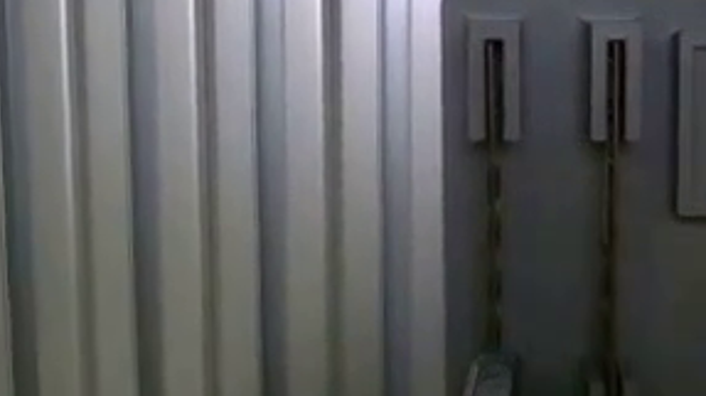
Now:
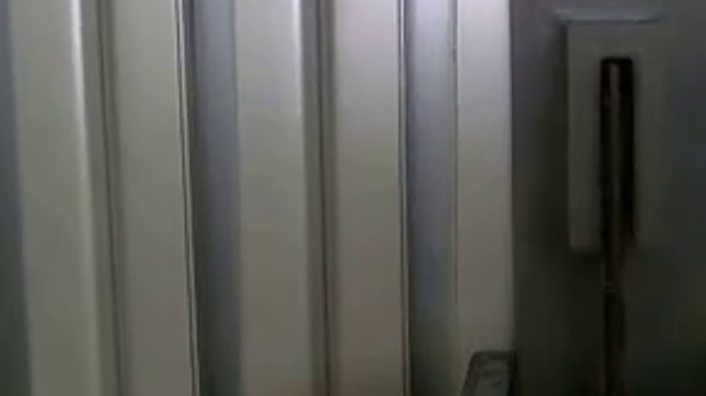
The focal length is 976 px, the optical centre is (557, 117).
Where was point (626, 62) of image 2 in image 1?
[498, 42]
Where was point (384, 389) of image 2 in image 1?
[367, 236]
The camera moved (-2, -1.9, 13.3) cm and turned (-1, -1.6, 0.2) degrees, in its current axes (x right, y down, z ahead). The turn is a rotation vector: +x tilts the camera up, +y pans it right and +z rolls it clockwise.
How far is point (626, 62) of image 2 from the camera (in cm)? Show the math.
Same point in image 1: (498, 42)
Lens distortion: small
Corrected for the turn = (498, 42) rotated by (1, 1.6, -0.2) degrees = (525, 25)
Shift in x = 525 − 626 = -101 px
Pixels from centre = 525 − 557 = -32 px
Depth = (focal length × move right − pixels from centre × move ahead) ÷ shift = (976 × (-2) − (-32) × 13.3) ÷ (-101) = (-1952 − (-425.6)) ÷ (-101) = -1526.4 ÷ (-101) = 15.1 cm
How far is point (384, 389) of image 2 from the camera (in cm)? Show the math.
Same point in image 1: (367, 236)
Lens distortion: small
Corrected for the turn = (367, 236) rotated by (1, 1.6, -0.2) degrees = (396, 219)
Shift in y = 219 − 389 = -170 px
Pixels from centre = 219 − 117 = 102 px
Depth = (focal length × move down − pixels from centre × move ahead) ÷ shift = (976 × (-1.9) − 102 × 13.3) ÷ (-170) = (-1854.4 − 1356.6) ÷ (-170) = -3211 ÷ (-170) = 18.9 cm
